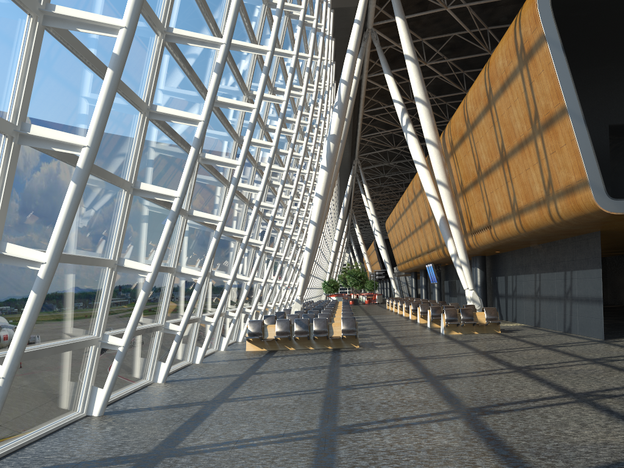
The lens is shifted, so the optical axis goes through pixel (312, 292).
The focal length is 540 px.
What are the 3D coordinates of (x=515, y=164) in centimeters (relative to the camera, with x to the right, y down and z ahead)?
(569, -357, 1504)

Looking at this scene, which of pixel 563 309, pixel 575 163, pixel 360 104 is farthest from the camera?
pixel 360 104

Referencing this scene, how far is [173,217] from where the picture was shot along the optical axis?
758cm

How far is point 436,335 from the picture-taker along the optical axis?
18.1 meters

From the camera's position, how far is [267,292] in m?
23.8

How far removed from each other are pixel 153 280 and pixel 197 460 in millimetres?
3080

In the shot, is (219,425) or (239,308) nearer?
(219,425)

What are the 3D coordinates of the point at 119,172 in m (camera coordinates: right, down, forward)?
(-2.62, -1.63, 7.29)

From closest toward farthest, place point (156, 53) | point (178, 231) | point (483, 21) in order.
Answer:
point (156, 53), point (178, 231), point (483, 21)

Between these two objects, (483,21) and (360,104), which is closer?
(483,21)

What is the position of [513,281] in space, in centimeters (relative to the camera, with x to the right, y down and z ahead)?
(848, -47, 2261)

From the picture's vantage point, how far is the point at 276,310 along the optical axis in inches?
1151

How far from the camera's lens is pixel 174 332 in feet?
34.1

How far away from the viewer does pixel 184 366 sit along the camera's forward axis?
12.5 metres

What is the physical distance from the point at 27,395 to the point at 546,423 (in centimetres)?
608

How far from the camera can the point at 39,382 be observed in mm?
6434

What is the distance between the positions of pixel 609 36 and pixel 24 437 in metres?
16.7

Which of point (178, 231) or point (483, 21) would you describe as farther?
point (483, 21)

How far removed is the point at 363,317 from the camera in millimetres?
31339

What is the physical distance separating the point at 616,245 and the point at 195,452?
69.0 feet

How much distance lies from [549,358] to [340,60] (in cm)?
2255

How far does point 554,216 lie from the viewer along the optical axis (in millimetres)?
13556

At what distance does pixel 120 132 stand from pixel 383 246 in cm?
4862
